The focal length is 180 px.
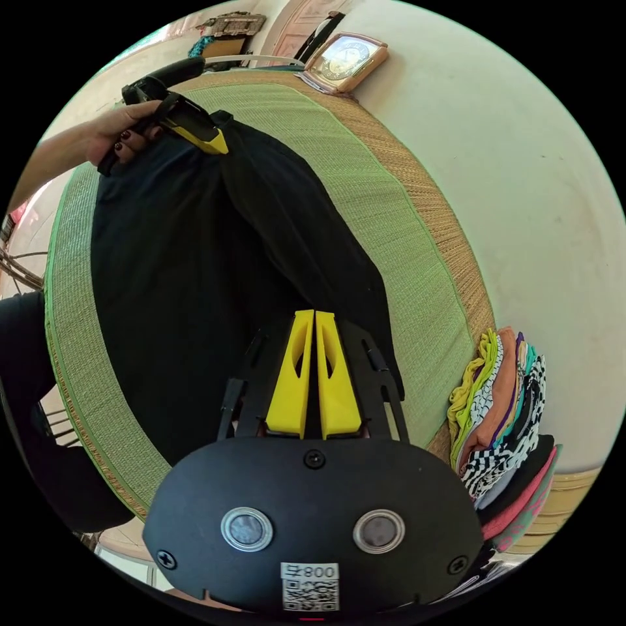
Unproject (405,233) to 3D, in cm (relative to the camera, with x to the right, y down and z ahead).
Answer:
(17.8, -16.0, 30.3)

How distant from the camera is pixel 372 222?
277 mm

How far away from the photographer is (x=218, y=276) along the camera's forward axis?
0.184m

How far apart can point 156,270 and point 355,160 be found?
1.352 feet

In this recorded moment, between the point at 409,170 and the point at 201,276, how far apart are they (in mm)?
573

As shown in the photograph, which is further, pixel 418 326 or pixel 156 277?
pixel 418 326

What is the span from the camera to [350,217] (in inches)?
10.28

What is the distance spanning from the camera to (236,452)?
0.045 m

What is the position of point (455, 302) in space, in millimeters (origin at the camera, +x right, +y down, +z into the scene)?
(320, -35, 334)

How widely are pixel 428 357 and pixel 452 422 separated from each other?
0.153 meters

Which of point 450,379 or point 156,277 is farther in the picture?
point 450,379

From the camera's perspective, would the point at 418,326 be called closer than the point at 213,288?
No

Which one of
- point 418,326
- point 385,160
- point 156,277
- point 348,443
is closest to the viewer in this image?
point 348,443

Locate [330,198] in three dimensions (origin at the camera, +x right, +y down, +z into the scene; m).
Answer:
(0.030, -0.188, 0.254)

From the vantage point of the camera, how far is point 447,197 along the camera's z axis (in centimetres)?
41.2

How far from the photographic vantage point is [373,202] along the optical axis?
28.6 cm

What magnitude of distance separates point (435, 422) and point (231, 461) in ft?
1.239

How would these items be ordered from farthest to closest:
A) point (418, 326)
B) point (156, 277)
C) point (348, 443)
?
1. point (418, 326)
2. point (156, 277)
3. point (348, 443)

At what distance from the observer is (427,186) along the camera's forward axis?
1.266ft

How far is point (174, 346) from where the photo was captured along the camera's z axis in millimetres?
156

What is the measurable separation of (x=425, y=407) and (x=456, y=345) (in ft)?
0.501

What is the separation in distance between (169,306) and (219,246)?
88 millimetres

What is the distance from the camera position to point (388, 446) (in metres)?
0.047
